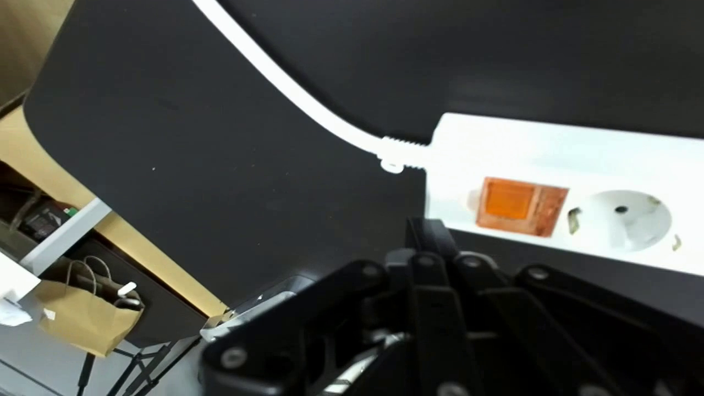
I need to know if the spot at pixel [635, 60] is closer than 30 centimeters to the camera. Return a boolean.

true

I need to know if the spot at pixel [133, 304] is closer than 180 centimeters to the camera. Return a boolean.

true

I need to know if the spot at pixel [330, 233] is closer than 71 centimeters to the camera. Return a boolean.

true

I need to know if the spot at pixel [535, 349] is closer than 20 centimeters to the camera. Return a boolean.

true

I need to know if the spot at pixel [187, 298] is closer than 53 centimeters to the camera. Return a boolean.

false

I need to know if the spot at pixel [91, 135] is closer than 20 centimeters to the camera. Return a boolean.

false

